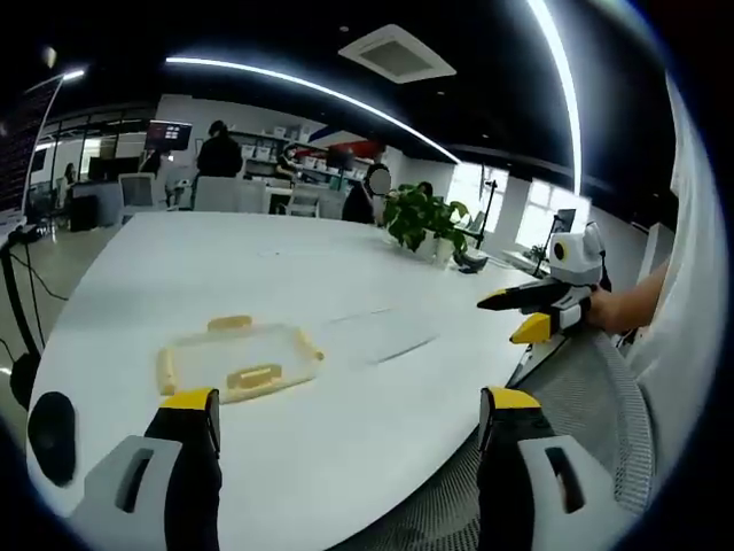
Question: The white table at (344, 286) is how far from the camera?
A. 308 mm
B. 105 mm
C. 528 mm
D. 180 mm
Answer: C.

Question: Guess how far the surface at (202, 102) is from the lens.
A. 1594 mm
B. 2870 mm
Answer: B.

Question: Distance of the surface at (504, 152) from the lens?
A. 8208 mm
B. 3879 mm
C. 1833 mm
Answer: B.

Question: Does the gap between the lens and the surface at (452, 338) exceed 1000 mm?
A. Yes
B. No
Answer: B.

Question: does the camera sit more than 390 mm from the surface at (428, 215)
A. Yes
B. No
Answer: A.

